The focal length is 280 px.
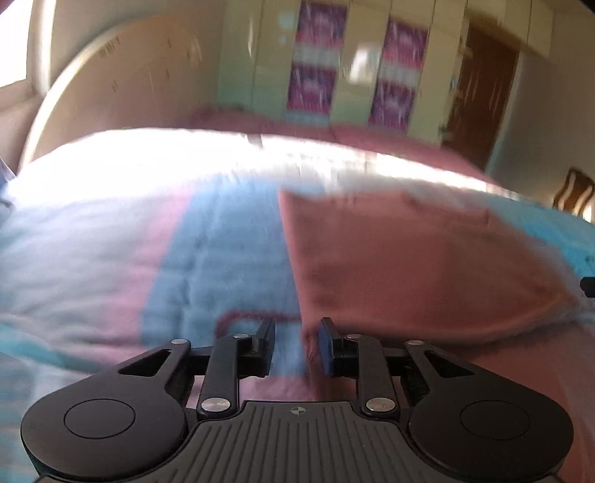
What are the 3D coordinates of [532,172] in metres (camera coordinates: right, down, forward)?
(2.682, -0.855, 2.351)

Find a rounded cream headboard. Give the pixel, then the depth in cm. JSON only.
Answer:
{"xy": [129, 83], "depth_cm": 74.5}

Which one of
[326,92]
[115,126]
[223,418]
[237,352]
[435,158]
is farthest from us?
[326,92]

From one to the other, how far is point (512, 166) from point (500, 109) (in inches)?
28.99

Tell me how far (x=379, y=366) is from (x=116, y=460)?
0.075 m

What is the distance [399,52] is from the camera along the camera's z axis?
201.0cm

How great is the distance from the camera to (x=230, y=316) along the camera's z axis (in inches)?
7.50

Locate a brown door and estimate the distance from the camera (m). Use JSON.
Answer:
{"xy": [483, 91], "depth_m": 2.409}

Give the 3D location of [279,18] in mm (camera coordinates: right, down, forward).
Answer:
(-143, -1825, 1777)

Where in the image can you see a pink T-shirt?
[411, 267]

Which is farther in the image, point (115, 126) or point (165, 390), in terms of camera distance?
point (115, 126)

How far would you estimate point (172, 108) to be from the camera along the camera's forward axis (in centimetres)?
120.0

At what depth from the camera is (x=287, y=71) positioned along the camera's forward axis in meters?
2.085

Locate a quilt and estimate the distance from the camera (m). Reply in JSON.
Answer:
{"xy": [111, 252], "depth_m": 0.216}

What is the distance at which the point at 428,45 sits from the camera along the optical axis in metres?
1.947

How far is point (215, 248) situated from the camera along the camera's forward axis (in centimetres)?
24.5

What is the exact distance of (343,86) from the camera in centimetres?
220.6

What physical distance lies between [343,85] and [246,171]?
2275mm

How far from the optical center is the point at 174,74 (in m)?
1.113

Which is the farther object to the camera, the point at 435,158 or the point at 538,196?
the point at 538,196

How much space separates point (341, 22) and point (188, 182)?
93.27 inches
